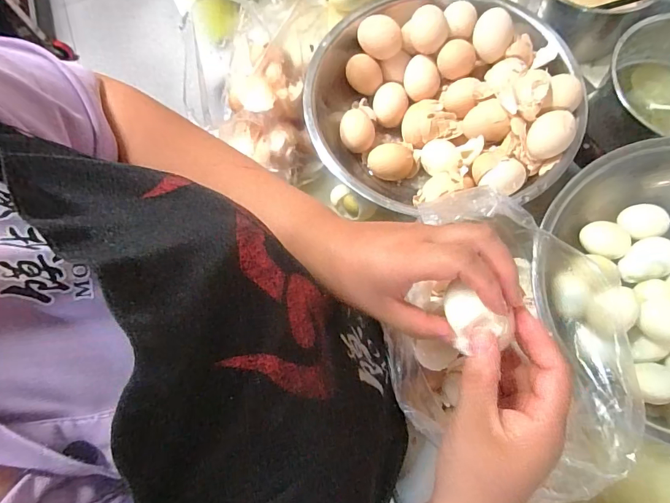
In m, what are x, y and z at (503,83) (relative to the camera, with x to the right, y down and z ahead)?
(0.181, -0.178, 0.441)

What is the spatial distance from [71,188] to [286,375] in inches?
4.71

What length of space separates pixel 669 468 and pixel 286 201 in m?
0.443

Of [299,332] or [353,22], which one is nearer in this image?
[299,332]

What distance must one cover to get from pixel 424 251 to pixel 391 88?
329 mm

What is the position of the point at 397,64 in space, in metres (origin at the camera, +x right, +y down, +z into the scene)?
(0.079, -0.226, 0.516)

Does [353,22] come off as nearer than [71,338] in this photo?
No

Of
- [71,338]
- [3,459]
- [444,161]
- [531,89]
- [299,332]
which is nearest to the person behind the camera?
[3,459]

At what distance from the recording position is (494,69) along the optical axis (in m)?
0.460

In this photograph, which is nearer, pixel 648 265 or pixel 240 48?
pixel 648 265

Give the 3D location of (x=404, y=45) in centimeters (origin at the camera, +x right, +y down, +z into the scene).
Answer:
(8.4, -24.5, 50.6)

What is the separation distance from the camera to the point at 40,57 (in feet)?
0.983

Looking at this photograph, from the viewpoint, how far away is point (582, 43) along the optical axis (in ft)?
1.836

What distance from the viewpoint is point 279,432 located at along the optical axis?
0.621 ft

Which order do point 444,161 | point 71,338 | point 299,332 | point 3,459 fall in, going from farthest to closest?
point 444,161 → point 299,332 → point 71,338 → point 3,459

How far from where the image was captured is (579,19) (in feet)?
1.689

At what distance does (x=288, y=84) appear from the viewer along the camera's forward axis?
489mm

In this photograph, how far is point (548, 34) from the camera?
1.542 ft

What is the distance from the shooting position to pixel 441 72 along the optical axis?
0.488 meters

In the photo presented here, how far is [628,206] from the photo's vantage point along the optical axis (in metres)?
0.448

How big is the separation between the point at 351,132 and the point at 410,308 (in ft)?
0.928

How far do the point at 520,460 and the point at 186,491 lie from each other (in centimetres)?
17.3

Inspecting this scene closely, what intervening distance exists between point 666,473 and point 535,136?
35.8cm
